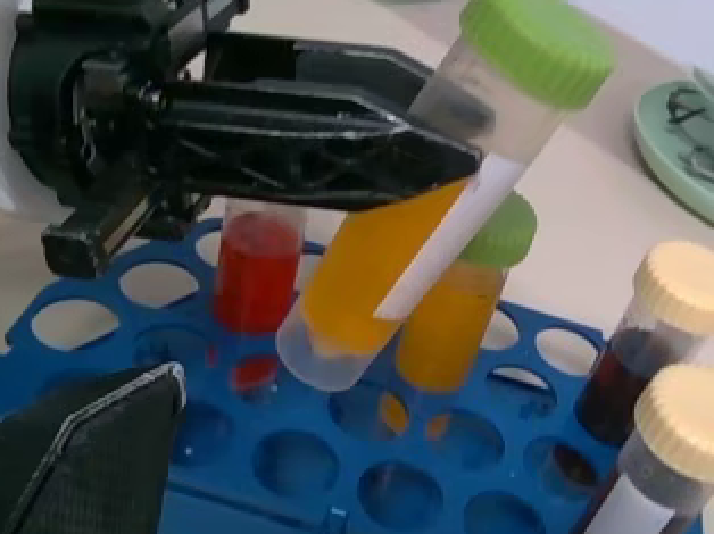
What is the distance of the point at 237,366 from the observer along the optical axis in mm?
310

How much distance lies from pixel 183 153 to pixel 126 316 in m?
0.13

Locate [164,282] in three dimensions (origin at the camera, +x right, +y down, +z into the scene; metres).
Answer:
(-0.074, 0.007, 0.354)

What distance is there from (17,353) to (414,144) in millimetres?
165

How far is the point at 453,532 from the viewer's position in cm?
27.1

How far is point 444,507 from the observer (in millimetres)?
278

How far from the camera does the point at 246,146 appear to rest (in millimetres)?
199

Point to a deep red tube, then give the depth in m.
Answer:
(260, 276), 0.309 m

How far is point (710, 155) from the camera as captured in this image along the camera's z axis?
580 mm

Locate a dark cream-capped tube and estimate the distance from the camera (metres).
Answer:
(665, 332), 0.281 metres

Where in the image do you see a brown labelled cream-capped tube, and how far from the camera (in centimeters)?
(665, 480), 23.2 centimeters

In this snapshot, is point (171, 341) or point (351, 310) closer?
point (351, 310)

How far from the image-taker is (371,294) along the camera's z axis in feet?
0.77

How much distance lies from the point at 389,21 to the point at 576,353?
1.175 ft

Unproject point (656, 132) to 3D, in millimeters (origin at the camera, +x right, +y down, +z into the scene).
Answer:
(201, -90, 601)

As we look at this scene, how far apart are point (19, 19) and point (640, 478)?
0.19 m

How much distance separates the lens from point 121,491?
8.2cm

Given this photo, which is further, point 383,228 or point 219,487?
point 219,487

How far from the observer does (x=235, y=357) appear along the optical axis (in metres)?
0.31
